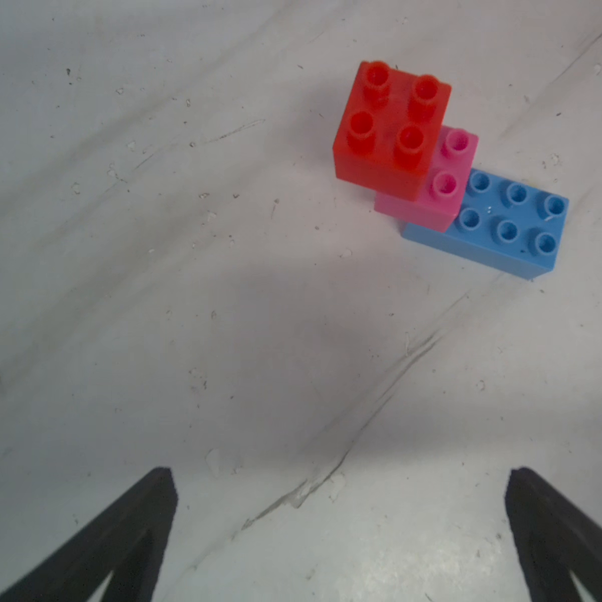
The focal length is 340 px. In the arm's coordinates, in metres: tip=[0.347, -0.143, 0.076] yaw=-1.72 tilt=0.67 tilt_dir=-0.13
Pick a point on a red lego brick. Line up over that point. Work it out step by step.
Red lego brick: pixel (384, 147)
Going straight down, the gripper lands at: (346, 445)
Gap right in the picture ≈ 0.013 m
Gap up in the picture ≈ 0.097 m
Picture right, in the arm's axes = (cos(yaw), sin(yaw)) = (cos(-1.72), sin(-1.72)) = (-0.149, -0.989)
Picture up, in the arm's axes = (-sin(yaw), cos(yaw)) = (0.989, -0.149)
Move = gap right × picture right + gap up × picture up = 0.013 × (-0.149, -0.989) + 0.097 × (0.989, -0.149) = (0.094, -0.027) m
Goal = tip + move = (0.347, -0.143) + (0.094, -0.027) = (0.441, -0.170) m
Distance to move = √(0.094² + (-0.027)²) = 0.098 m
Lined up before moving (within 0.02 m)? 0.098 ≥ 0.02, so no
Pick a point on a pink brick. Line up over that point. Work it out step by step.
Pink brick: pixel (431, 209)
Going straight down, the gripper lands at: (346, 445)
Gap right in the picture ≈ 0.033 m
Gap up in the picture ≈ 0.086 m
Picture right, in the arm's axes = (cos(yaw), sin(yaw)) = (cos(-1.72), sin(-1.72)) = (-0.149, -0.989)
Picture up, in the arm's axes = (-sin(yaw), cos(yaw)) = (0.989, -0.149)
Move = gap right × picture right + gap up × picture up = 0.033 × (-0.149, -0.989) + 0.086 × (0.989, -0.149) = (0.080, -0.045) m
Goal = tip + move = (0.347, -0.143) + (0.080, -0.045) = (0.427, -0.188) m
Distance to move = √(0.080² + (-0.045)²) = 0.092 m
Lined up before moving (within 0.02 m)? 0.092 ≥ 0.02, so no
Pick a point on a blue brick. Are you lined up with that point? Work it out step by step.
Blue brick: pixel (504, 231)
Going straight down, the gripper lands at: (346, 445)
Gap right in the picture ≈ 0.068 m
Gap up in the picture ≈ 0.085 m
Picture right, in the arm's axes = (cos(yaw), sin(yaw)) = (cos(-1.72), sin(-1.72)) = (-0.149, -0.989)
Picture up, in the arm's axes = (-sin(yaw), cos(yaw)) = (0.989, -0.149)
Move = gap right × picture right + gap up × picture up = 0.068 × (-0.149, -0.989) + 0.085 × (0.989, -0.149) = (0.074, -0.080) m
Goal = tip + move = (0.347, -0.143) + (0.074, -0.080) = (0.421, -0.223) m
Distance to move = √(0.074² + (-0.080)²) = 0.109 m
Lined up (within 0.02 m)? 0.109 ≥ 0.02, so no
